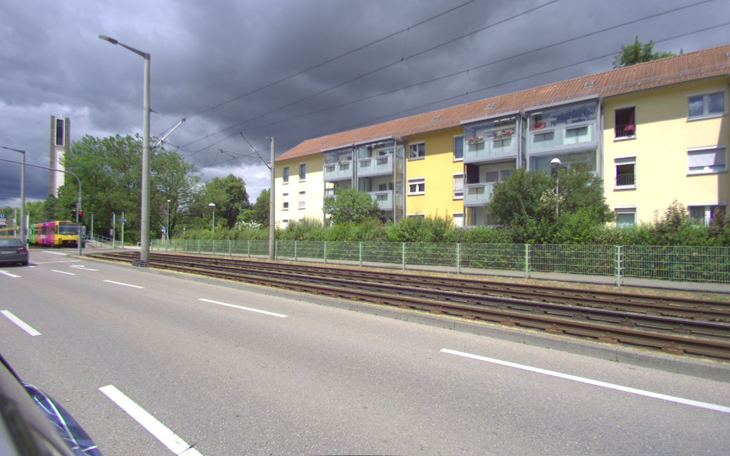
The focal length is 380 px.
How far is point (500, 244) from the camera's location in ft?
49.8

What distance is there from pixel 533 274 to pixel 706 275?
4637 mm

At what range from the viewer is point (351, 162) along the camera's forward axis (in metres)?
30.1

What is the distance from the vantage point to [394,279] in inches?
487

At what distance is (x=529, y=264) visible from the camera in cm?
1456

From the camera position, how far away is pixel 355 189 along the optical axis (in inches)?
1030

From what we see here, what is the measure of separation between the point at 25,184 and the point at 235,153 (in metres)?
30.9

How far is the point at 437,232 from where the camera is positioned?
17.2 m

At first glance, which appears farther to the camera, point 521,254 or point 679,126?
point 679,126

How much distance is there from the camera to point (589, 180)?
14.7 m

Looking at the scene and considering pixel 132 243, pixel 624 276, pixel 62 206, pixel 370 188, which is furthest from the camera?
pixel 62 206

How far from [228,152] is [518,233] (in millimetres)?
14889

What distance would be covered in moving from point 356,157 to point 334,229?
31.9 ft

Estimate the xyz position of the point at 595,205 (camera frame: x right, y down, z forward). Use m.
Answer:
(9.14, -0.81, 14.66)

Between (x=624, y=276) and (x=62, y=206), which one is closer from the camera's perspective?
(x=624, y=276)

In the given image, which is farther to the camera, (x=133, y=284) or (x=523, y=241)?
(x=523, y=241)

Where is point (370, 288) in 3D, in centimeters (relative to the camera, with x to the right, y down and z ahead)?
(33, 172, 1089)

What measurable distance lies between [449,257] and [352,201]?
10.0 metres

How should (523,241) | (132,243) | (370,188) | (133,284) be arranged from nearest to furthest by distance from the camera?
(133,284) < (523,241) < (370,188) < (132,243)

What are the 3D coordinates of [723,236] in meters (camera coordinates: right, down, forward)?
(10.31, 0.26, 10.73)

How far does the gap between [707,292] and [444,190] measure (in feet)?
59.5

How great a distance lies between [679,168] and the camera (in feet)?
61.1

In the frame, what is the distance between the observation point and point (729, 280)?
35.5ft
